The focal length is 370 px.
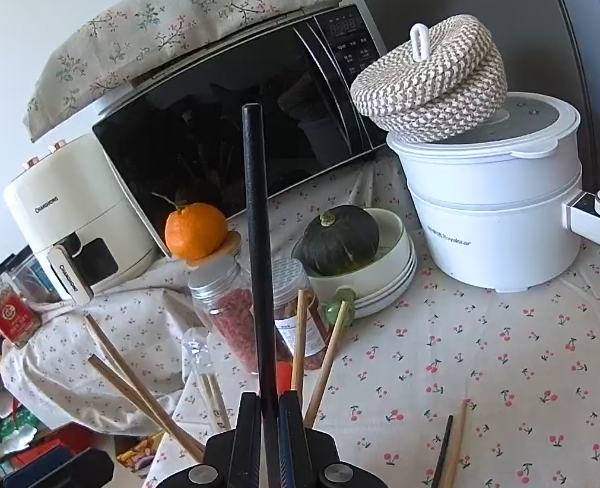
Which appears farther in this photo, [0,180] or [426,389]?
[0,180]

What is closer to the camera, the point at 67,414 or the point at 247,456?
the point at 247,456

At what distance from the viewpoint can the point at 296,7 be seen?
45.5 cm

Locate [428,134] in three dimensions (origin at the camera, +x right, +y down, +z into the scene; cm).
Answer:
(12.2, -10.8, 32.6)

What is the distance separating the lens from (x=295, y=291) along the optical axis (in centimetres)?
35.4

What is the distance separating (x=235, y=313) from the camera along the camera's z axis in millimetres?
372

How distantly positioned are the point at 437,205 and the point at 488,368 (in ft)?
0.566

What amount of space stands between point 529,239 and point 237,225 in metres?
0.439

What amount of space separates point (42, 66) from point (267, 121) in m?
0.627

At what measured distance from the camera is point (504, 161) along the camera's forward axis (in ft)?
0.939

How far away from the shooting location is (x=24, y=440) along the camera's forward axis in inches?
24.48

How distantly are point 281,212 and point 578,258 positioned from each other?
0.464 meters

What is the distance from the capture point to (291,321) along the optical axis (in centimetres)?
36.0

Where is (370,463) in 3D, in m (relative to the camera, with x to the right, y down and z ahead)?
(0.066, 0.187, 0.272)

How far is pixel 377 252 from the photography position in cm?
44.4

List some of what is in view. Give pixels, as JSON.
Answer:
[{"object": "upright black chopstick", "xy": [257, 260]}]

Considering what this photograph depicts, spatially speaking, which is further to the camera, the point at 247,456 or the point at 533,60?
the point at 533,60

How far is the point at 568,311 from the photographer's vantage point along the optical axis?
1.024 feet
